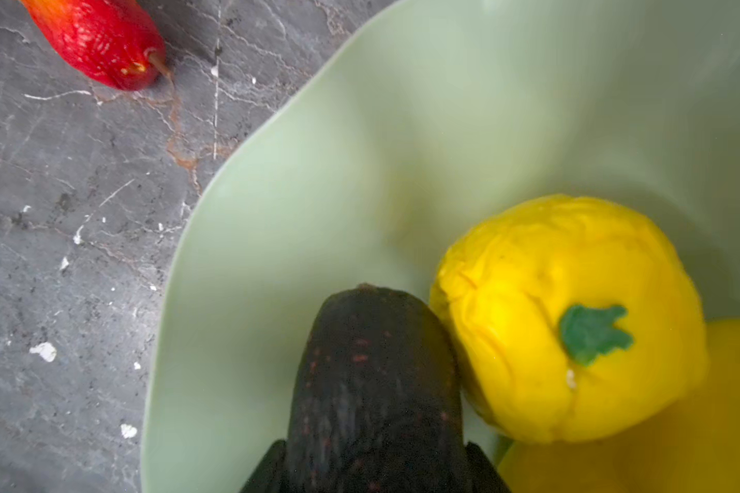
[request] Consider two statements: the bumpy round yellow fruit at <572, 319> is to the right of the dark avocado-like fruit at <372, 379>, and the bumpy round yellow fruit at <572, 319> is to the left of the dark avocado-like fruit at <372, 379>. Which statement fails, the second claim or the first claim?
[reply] the second claim
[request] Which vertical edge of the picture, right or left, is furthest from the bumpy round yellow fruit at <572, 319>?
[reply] left
